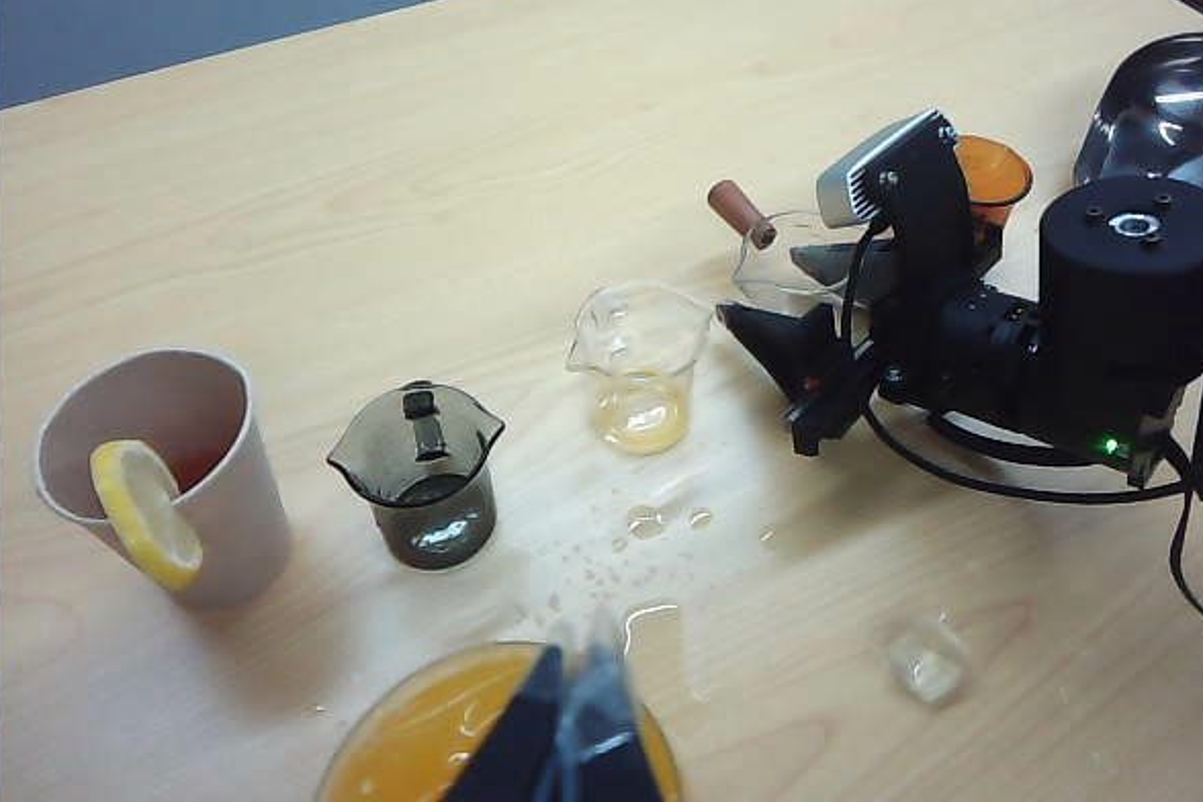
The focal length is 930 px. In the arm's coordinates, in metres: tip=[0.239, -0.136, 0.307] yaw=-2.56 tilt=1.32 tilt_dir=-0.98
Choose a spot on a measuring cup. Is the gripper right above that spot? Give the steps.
Measuring cup: pixel (778, 254)
Going straight down, the gripper lands: below the image
Gap right in the image ≈ 0.059 m
Gap up in the image ≈ 0.337 m
Image right, in the arm's axes = (cos(yaw), sin(yaw)) = (cos(-2.56), sin(-2.56)) = (-0.836, -0.549)
Image up, in the arm's axes = (-sin(yaw), cos(yaw)) = (0.549, -0.836)
Move = gap right × image right + gap up × image up = 0.059 × (-0.836, -0.549) + 0.337 × (0.549, -0.836) = (0.136, -0.314) m
Target = tip + move = (0.239, -0.136) + (0.136, -0.314) = (0.375, -0.450) m
Distance to move = √(0.136² + (-0.314)²) = 0.342 m
Lined up (within 0.02 m)? 0.342 ≥ 0.02, so no
